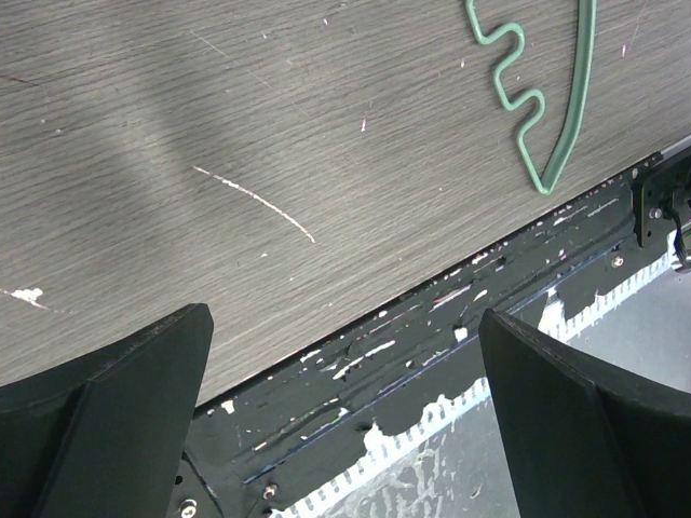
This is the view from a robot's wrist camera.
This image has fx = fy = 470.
Pick the farther one: the spot at (46, 331) or the spot at (574, 204).
A: the spot at (574, 204)
B: the spot at (46, 331)
-> A: the spot at (574, 204)
Pick the farther one: the spot at (166, 283) or the spot at (396, 231).
A: the spot at (166, 283)
B: the spot at (396, 231)
-> B: the spot at (396, 231)
Pick the farther one: the spot at (243, 275) or the spot at (501, 335).
A: the spot at (501, 335)
B: the spot at (243, 275)
-> B: the spot at (243, 275)
Let me know the depth of the spot at (96, 467).
A: 6.0 inches
B: 3.3 inches
-> B: 3.3 inches
Determine the distance from the spot at (46, 331) to the spot at (166, 283).
A: 1.2 inches
B: 2.3 inches
C: 8.8 inches
D: 4.5 inches
-> B: 2.3 inches
How far is it from the spot at (96, 467) over to the spot at (574, 204)?
A: 24.4 inches
B: 14.9 inches
C: 40.0 inches
-> B: 14.9 inches
Based on this photo, what's the distance between the spot at (501, 335) and the spot at (243, 275)?
A: 6.6 inches
B: 3.1 inches
-> A: 6.6 inches
